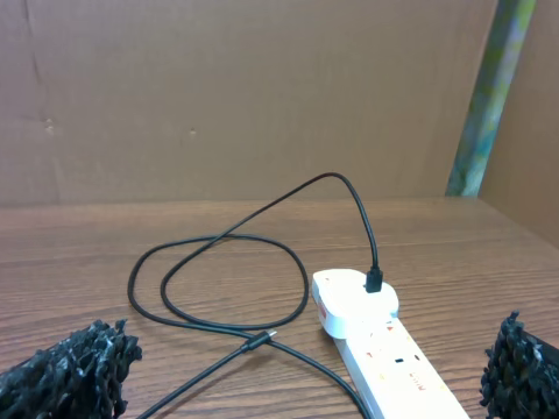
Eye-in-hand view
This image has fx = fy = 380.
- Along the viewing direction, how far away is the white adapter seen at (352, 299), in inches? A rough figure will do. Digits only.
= 13
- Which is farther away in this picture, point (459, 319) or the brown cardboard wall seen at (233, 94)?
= brown cardboard wall seen at (233, 94)
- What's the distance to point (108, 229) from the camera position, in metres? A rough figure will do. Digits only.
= 0.52
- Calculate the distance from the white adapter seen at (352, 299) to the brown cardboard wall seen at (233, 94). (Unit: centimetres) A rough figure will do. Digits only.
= 37
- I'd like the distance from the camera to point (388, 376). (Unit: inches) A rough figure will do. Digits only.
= 11
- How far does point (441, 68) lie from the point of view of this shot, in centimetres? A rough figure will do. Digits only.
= 60
